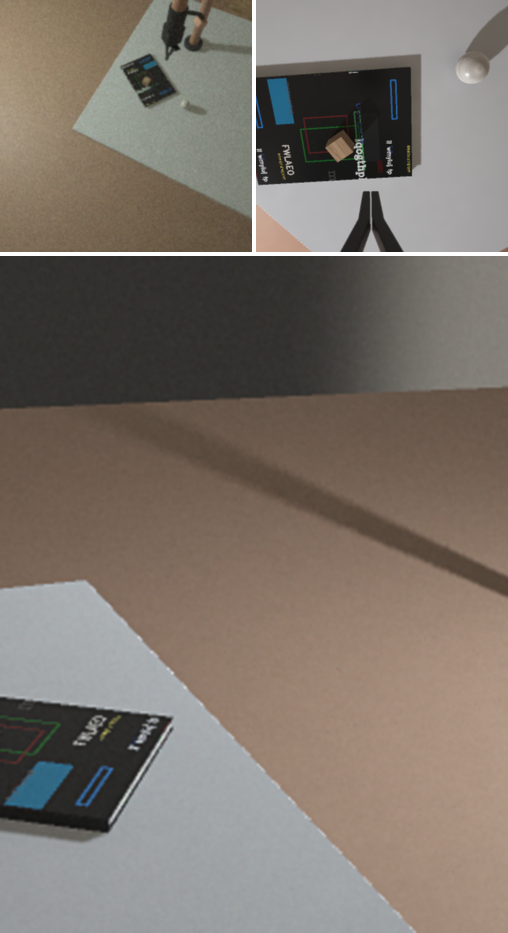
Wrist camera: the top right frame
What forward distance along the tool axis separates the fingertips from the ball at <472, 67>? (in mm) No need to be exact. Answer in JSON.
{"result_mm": 170}
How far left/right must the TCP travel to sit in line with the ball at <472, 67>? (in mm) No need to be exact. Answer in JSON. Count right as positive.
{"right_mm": 122}
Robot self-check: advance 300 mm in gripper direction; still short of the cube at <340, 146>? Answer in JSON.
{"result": false}
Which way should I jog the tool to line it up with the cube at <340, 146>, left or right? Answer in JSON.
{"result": "left"}
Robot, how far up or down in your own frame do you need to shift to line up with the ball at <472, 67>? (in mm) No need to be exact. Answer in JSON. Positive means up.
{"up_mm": 58}
